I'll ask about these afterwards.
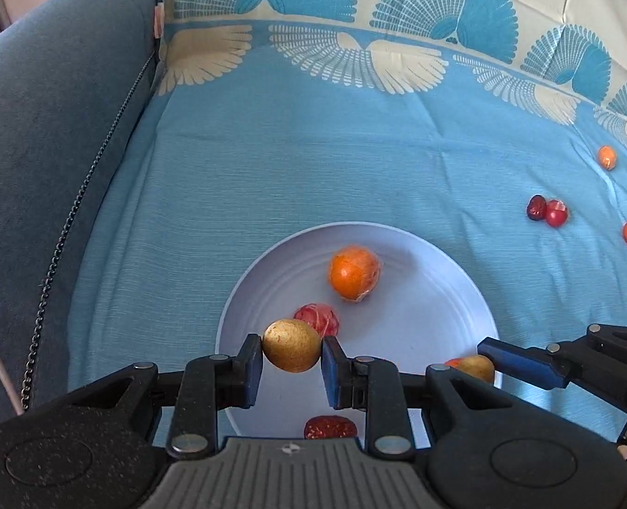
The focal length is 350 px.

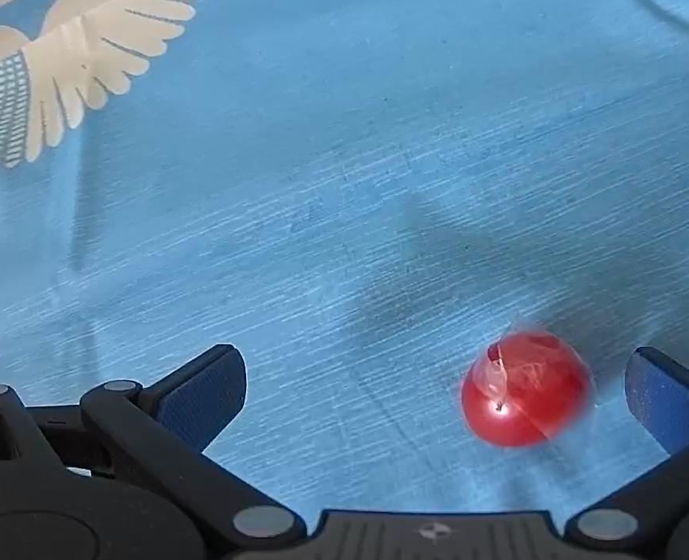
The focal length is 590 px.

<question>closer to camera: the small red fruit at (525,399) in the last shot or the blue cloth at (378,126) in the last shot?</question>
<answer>the small red fruit</answer>
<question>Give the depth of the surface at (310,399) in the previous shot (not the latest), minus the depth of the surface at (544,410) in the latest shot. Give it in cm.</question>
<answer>7.9 cm</answer>
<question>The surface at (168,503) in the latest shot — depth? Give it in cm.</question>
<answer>approx. 6.8 cm</answer>
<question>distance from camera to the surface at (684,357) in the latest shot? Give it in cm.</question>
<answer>approx. 14.9 cm</answer>
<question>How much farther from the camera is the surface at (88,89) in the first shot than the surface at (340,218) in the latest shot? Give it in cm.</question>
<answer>3.8 cm</answer>
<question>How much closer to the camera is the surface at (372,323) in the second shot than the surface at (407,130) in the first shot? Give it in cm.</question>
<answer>19.2 cm</answer>
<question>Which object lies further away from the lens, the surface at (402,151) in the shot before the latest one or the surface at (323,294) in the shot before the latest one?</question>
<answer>the surface at (402,151) in the shot before the latest one</answer>
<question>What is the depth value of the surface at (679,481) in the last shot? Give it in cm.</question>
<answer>approx. 6.6 cm</answer>
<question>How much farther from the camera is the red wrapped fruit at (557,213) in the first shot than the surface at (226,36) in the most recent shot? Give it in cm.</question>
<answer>4.1 cm</answer>
